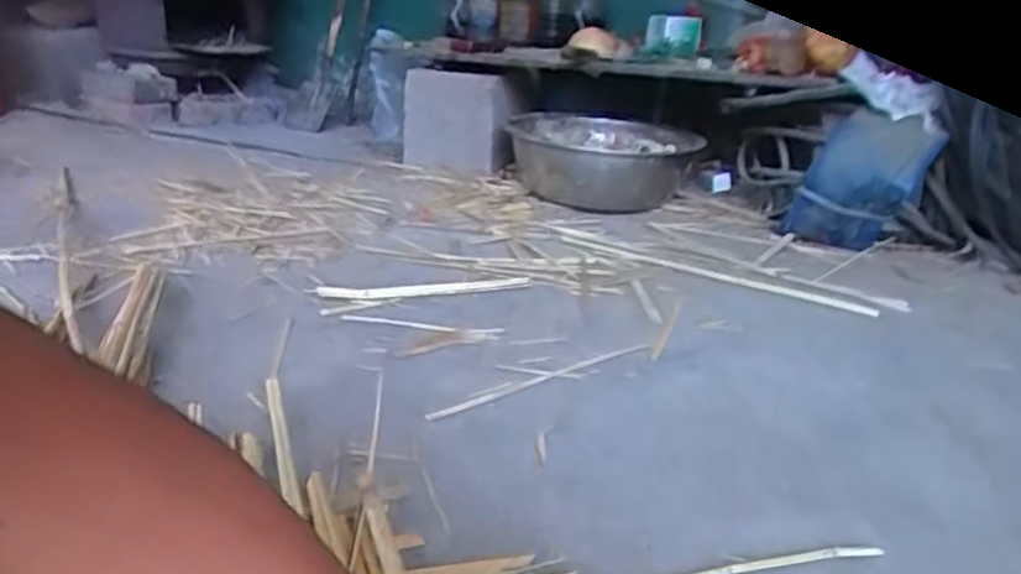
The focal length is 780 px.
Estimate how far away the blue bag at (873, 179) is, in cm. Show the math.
Opposite edges: (908, 117), (838, 247)
Physical size ~ 22.4 cm
Size in pixels = sqrt((908 - 838)**2 + (247 - 117)**2) = 148 px
Depth = focal length * physical size / size in pixels = 780 * 22.4 / 148 = 118.1 cm
